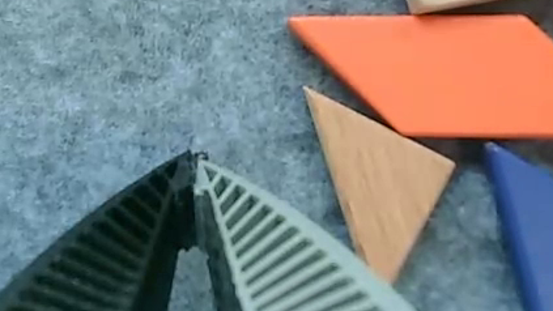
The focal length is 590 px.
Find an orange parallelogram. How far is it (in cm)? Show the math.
Position in the image: (438, 75)
Edges: (465, 136), (466, 16)
Apparent size = sqrt((466 - 465)^2 + (136 - 16)^2) = 120 px
Real size ≈ 2.4 cm
Depth = focal length * real size / apparent size = 590 * 2.4 / 120 = 11.8 cm
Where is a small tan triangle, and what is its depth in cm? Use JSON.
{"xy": [388, 179], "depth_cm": 12.0}
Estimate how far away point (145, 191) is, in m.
0.116
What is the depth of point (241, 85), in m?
0.134
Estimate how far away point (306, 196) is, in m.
0.131
